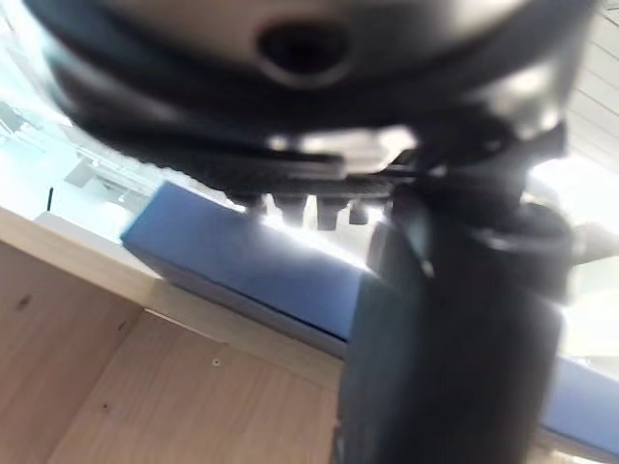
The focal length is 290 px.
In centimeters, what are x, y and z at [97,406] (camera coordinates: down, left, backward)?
(20.1, 28.8, -36.5)

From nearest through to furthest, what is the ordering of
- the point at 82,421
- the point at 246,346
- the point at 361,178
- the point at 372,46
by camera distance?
the point at 372,46 → the point at 361,178 → the point at 246,346 → the point at 82,421

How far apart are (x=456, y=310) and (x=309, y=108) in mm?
46

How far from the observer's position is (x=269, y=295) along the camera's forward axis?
12.0 cm

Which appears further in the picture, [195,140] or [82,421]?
[82,421]

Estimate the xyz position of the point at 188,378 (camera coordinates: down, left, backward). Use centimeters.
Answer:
(18.0, 18.7, -40.1)

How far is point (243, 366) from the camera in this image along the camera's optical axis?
0.422m

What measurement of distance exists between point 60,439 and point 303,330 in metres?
0.413

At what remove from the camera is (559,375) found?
135mm

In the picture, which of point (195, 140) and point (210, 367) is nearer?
point (195, 140)

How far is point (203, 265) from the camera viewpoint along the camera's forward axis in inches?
4.78

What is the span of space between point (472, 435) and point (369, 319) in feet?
0.103

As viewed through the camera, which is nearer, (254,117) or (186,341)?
(254,117)

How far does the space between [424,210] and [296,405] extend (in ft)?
1.389

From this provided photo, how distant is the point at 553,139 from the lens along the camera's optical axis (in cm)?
4.9

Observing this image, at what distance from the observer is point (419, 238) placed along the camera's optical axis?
62 mm

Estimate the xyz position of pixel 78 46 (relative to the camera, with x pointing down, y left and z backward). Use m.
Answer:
(-0.029, 0.035, -0.040)

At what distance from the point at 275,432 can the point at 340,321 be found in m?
0.356

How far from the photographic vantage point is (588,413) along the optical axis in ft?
0.430

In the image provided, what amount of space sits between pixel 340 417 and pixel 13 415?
0.348m

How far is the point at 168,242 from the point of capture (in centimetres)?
12.3

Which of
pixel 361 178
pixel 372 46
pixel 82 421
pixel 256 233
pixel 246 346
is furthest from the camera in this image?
pixel 82 421

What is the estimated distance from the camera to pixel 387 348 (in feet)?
0.211
